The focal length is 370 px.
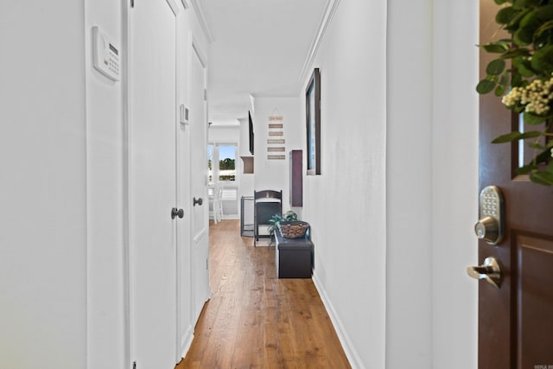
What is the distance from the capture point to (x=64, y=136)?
927mm

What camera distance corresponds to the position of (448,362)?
148 centimetres

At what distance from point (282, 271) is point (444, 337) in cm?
291

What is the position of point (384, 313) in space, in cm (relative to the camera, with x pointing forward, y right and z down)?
(167, 48, 58)

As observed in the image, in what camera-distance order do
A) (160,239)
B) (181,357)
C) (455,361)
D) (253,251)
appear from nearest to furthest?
1. (455,361)
2. (160,239)
3. (181,357)
4. (253,251)

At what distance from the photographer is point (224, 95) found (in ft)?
21.1

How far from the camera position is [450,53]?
1.47 meters

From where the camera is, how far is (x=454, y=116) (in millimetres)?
1453

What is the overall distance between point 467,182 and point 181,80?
5.88 ft

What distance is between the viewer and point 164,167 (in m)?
2.00

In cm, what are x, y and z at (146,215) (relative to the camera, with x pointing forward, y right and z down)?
(166, -58, 14)

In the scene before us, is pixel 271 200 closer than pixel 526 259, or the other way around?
pixel 526 259

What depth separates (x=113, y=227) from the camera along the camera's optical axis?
1262mm

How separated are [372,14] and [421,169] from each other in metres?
0.84

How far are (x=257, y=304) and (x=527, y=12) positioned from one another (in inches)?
124

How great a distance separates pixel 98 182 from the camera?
114cm

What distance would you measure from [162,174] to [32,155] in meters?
1.14

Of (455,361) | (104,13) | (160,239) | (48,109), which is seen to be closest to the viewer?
(48,109)

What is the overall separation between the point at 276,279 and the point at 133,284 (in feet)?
9.73

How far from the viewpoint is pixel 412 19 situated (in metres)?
1.60

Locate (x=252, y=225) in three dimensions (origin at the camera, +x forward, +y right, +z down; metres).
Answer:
(7.79, -0.49, 0.86)

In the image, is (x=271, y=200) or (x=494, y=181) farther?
(x=271, y=200)

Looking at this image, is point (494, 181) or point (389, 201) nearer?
point (494, 181)
